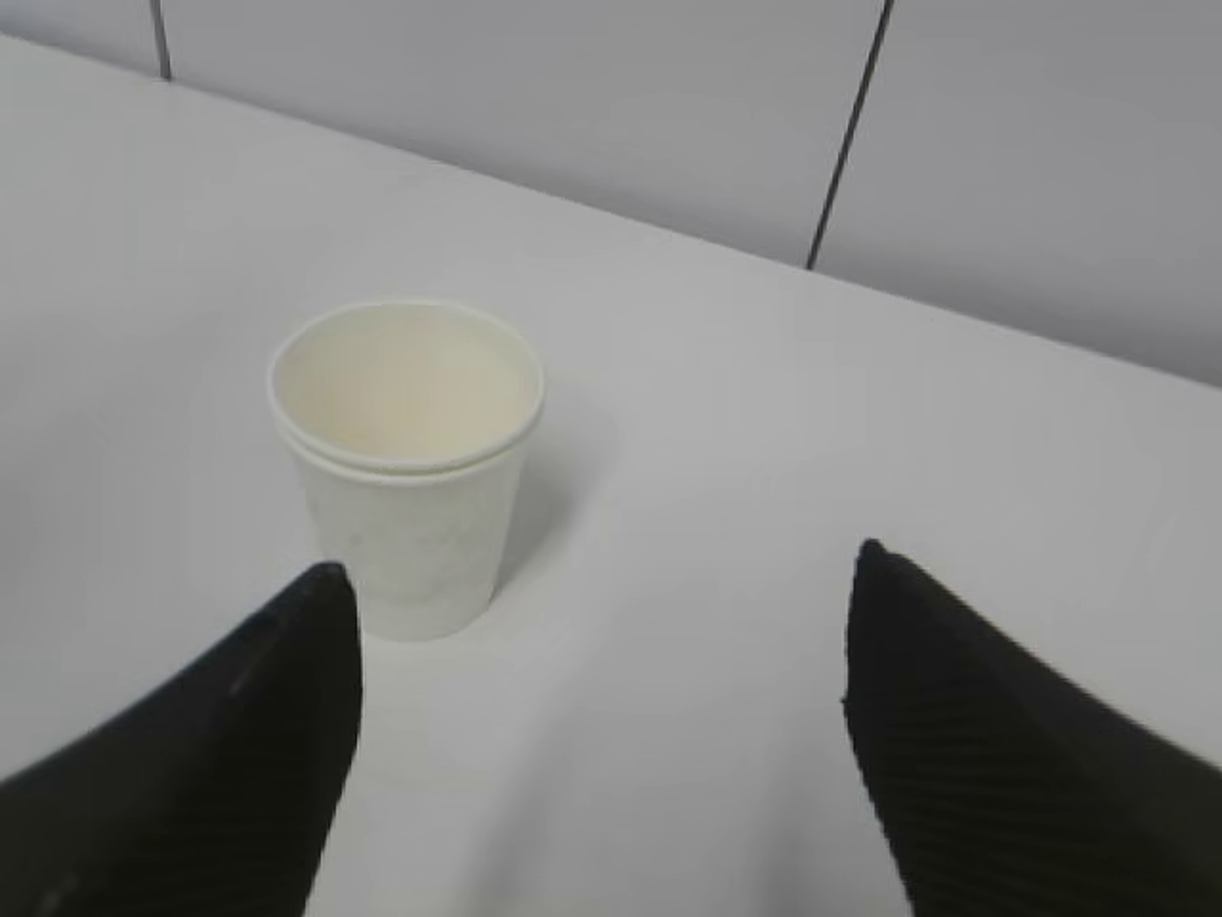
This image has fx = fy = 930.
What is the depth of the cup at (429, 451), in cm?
28.8
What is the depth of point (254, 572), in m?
0.304
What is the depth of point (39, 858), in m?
0.062
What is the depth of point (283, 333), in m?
0.402
